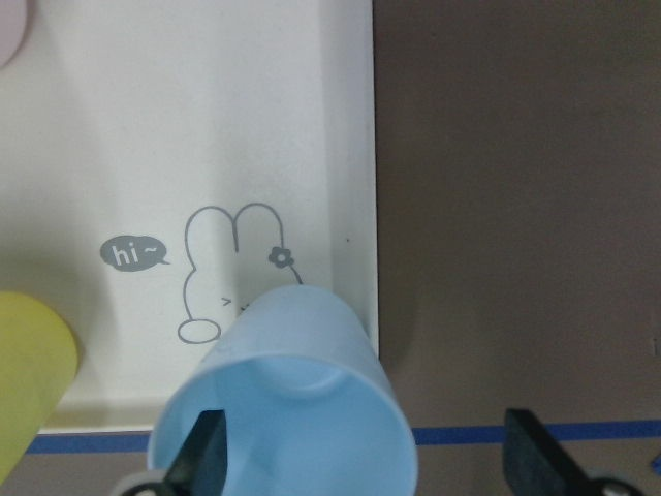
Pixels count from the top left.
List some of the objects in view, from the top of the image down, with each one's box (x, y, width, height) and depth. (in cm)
1. white tray: [0, 0, 377, 432], 19.4 cm
2. light blue plastic cup: [148, 285, 269, 211], 21.7 cm
3. yellow plastic cup: [0, 292, 77, 192], 19.2 cm
4. blue tape: [27, 421, 634, 34], 23.2 cm

